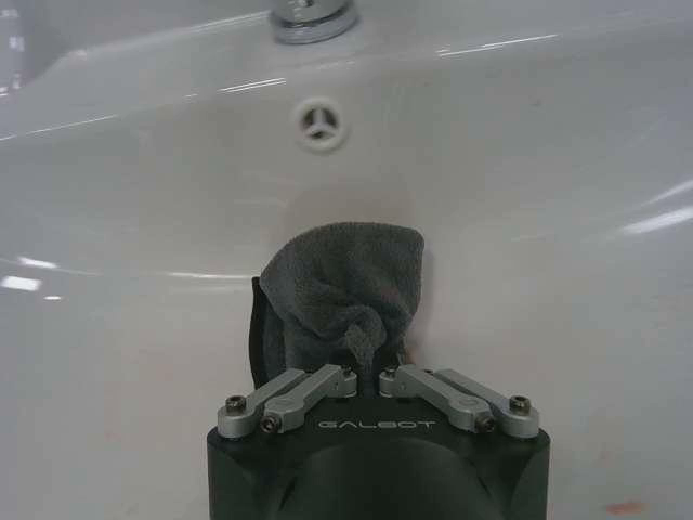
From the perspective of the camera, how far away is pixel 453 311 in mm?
240

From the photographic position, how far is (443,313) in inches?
9.45

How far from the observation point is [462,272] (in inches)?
9.61

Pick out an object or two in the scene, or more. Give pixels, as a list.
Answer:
- dark grey towel (340,286)
